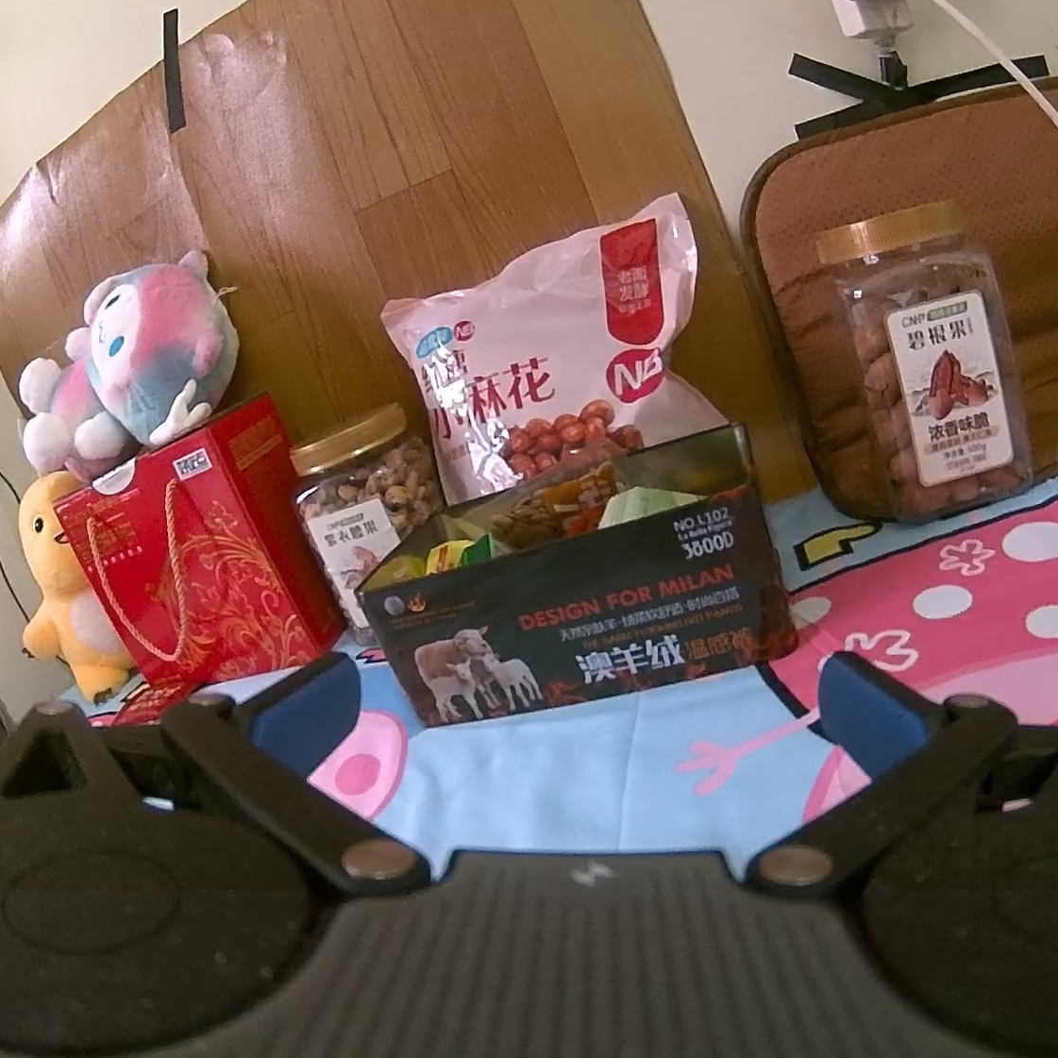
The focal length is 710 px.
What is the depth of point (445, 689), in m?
0.346
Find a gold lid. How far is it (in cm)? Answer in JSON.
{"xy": [922, 223], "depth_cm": 33.0}
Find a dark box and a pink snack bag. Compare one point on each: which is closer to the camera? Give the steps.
Dark box: at (680, 594), depth ~ 30.7 cm
Pink snack bag: at (534, 363), depth ~ 46.3 cm
Compare the depths: 30.7 < 46.3
Closer: dark box
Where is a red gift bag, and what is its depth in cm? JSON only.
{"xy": [193, 551], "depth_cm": 47.7}
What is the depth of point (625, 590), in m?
0.311
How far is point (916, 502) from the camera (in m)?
0.364
